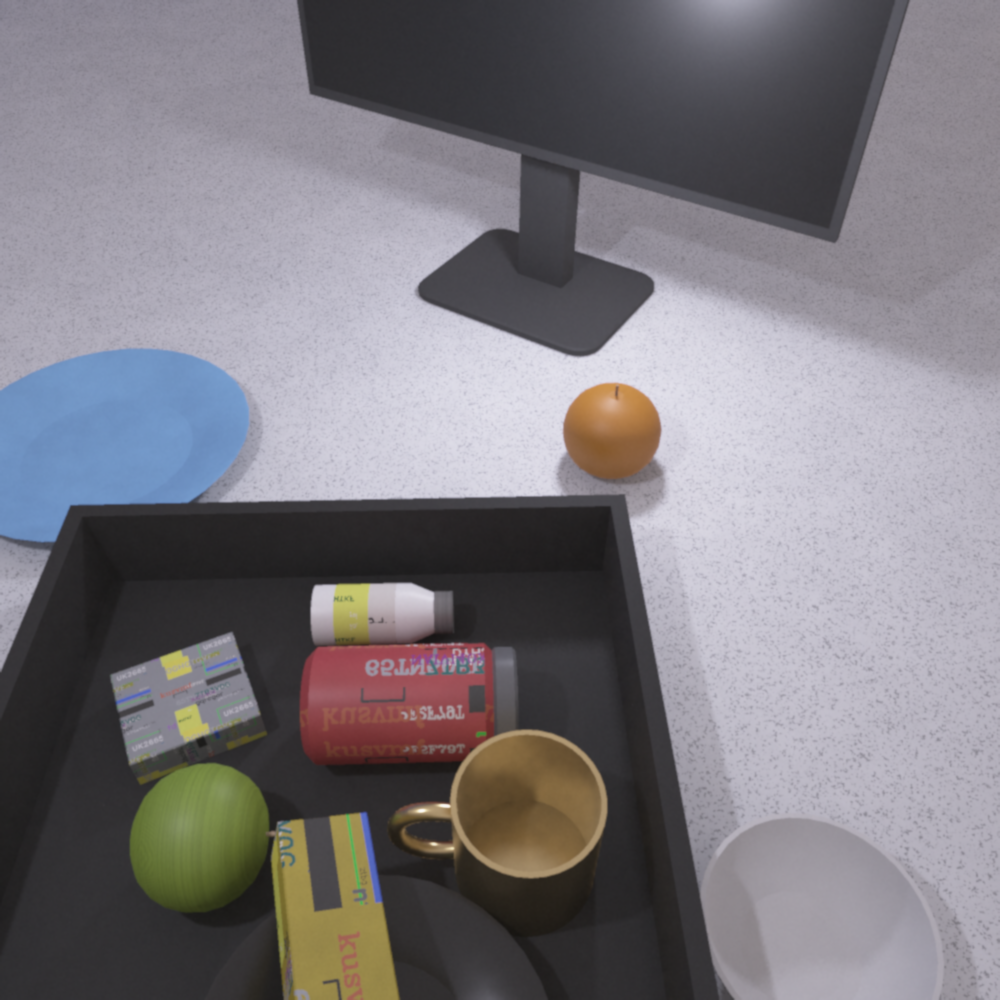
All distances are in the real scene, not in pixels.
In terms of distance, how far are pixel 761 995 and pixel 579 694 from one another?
20.9cm

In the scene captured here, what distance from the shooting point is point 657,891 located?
1.671 feet

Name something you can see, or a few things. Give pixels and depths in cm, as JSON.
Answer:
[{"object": "monitor", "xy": [619, 114], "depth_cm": 80.8}, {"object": "box", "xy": [186, 707], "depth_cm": 58.7}]

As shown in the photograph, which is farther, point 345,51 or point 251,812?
point 345,51

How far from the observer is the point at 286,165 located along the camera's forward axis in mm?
1200

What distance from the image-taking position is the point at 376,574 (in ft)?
2.292

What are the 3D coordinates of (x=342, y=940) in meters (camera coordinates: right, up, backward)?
(-0.074, -0.207, -0.425)

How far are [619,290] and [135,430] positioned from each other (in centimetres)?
51.0

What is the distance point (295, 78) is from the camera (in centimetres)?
141.3

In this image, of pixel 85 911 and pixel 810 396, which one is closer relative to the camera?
pixel 85 911

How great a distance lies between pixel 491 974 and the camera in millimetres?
471

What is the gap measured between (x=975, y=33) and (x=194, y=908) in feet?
5.914

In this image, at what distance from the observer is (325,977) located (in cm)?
41.1

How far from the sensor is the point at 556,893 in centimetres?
47.5

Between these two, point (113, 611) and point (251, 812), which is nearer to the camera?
point (251, 812)

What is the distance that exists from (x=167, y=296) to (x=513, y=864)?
71.9cm

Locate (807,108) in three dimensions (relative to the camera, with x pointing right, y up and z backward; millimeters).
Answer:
(244, 310, -718)

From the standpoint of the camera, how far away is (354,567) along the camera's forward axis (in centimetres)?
69.2
